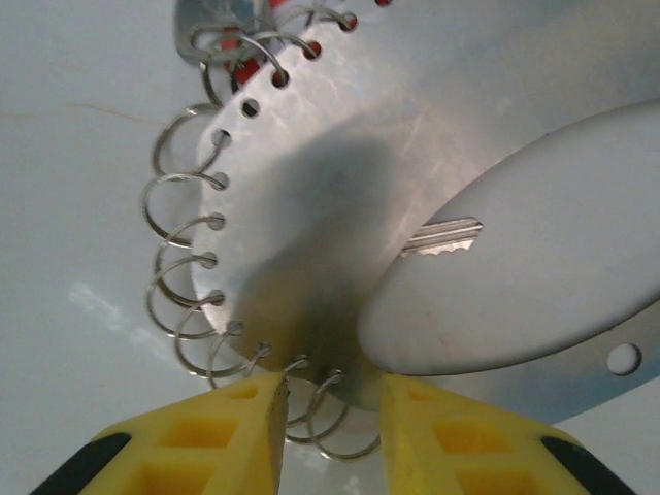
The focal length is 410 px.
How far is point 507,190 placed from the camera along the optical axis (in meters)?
0.105

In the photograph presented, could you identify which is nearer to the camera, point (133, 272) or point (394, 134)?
point (394, 134)

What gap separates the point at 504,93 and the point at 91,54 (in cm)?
10.6

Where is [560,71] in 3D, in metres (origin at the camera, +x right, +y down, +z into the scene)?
(0.051, -0.039, 0.088)

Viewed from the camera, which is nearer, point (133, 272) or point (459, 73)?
point (459, 73)

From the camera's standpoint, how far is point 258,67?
9.9cm

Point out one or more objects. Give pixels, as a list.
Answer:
- keyring (217, 183)

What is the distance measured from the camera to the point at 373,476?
111 mm

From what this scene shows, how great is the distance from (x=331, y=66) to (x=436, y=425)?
0.075m

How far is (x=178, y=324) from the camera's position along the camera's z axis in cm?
10.4

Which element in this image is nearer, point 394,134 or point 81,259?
point 394,134

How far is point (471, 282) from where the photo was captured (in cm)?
10.6

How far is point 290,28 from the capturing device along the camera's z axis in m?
0.101

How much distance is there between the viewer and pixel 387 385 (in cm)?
8.6

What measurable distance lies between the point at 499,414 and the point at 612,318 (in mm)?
57

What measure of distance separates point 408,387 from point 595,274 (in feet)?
0.204

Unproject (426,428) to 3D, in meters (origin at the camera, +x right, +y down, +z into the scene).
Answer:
(0.016, 0.030, 0.067)

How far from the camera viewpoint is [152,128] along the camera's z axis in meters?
0.108
